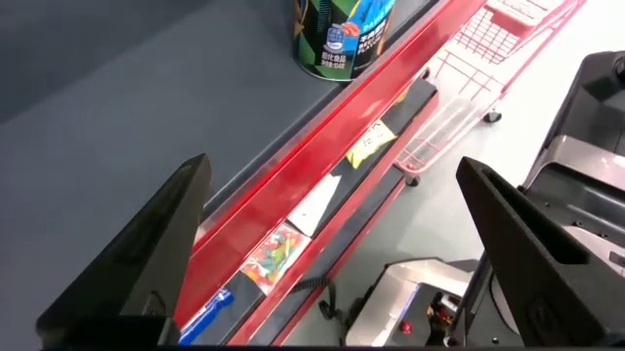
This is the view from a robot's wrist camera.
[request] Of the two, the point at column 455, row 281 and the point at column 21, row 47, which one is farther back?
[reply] the point at column 455, row 281
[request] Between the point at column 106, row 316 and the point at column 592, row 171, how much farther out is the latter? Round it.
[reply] approximately 12 in
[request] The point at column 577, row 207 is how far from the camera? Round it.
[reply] approximately 15 in
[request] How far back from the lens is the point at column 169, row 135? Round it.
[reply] approximately 8 in
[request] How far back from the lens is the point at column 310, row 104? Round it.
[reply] approximately 9 in
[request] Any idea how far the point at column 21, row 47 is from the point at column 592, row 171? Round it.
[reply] approximately 22 in
